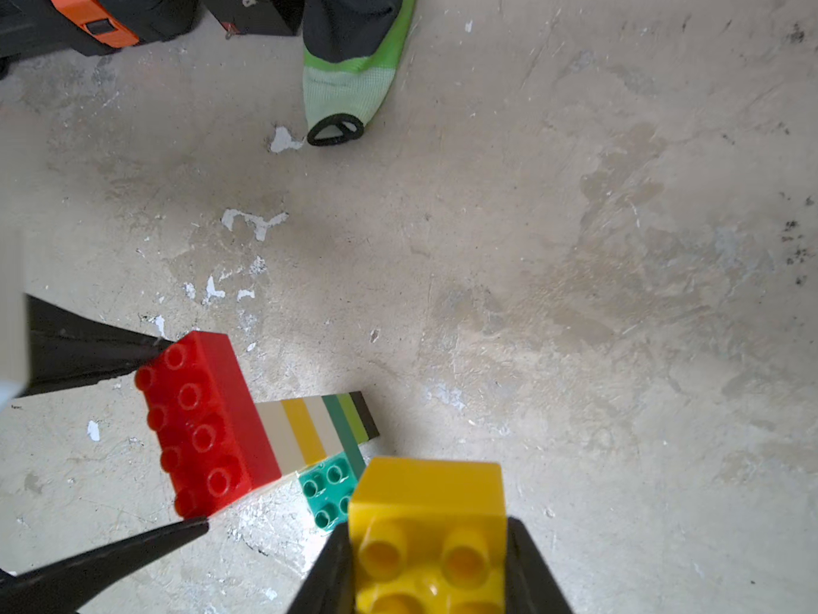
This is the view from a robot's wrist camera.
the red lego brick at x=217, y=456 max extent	0.06 m
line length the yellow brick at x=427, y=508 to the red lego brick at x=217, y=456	0.11 m
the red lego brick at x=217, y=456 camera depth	0.15 m
